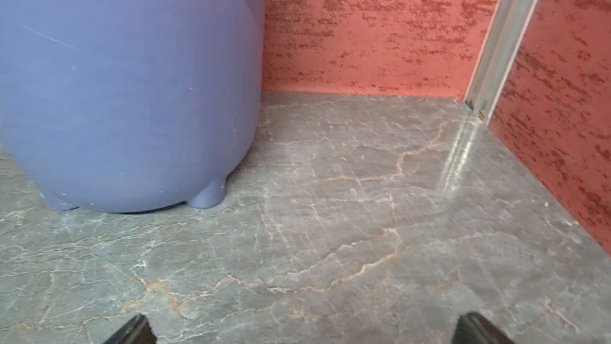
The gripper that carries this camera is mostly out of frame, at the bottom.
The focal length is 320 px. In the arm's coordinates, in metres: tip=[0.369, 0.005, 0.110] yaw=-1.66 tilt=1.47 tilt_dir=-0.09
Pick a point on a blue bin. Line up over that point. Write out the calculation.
Blue bin: pixel (98, 69)
Spot straight below the gripper: below the picture
Gap right in the picture: about -0.114 m
Gap up in the picture: about 0.115 m
Picture right, in the arm's axes = (cos(yaw), sin(yaw)) = (cos(-1.66), sin(-1.66)) = (-0.089, -0.996)
Picture up, in the arm's axes = (-sin(yaw), cos(yaw)) = (0.996, -0.089)
Move = gap right * picture right + gap up * picture up = -0.114 * (-0.089, -0.996) + 0.115 * (0.996, -0.089) = (0.125, 0.103) m
Goal = tip + move = (0.369, 0.005) + (0.125, 0.103) = (0.494, 0.108) m
Length of the move = sqrt(0.125^2 + 0.103^2) = 0.162 m
Lined up to begin with (within 0.02 m)? 0.162 >= 0.02, so no
